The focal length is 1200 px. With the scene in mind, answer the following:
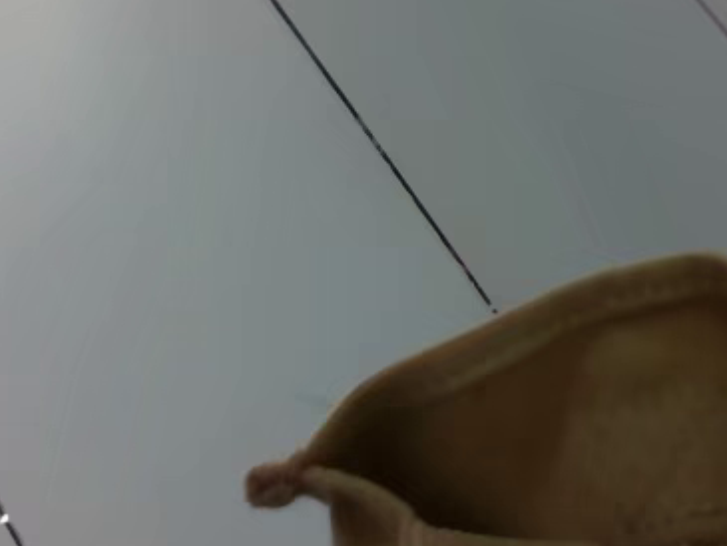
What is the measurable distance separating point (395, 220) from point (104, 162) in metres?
0.249

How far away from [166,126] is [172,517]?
0.337 metres

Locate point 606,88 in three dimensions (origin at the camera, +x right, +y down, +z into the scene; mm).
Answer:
(160, -122, 784)

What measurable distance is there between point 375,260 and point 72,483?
30.6 cm

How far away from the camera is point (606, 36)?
2.501 feet

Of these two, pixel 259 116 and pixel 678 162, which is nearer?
pixel 678 162

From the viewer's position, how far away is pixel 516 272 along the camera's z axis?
38.54 inches

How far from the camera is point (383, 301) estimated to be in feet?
3.325

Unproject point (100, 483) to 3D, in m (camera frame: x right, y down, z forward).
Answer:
(-0.187, 0.149, 0.886)

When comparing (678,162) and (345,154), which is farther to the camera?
(345,154)

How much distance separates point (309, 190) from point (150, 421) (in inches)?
9.83

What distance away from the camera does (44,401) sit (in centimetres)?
90.2

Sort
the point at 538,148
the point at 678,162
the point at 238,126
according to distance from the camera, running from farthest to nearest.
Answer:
1. the point at 238,126
2. the point at 538,148
3. the point at 678,162

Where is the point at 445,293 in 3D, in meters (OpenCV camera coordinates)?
(0.070, 0.018, 1.032)

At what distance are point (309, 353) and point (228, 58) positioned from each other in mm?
292

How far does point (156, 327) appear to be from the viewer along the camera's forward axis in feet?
3.121

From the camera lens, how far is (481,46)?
0.884 metres

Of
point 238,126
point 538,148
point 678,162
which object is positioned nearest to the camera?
point 678,162

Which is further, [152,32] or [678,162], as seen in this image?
[152,32]

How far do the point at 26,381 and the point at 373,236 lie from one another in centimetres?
30.7

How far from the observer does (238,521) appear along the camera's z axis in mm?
898

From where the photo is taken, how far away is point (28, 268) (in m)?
0.947

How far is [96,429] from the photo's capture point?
35.54 inches
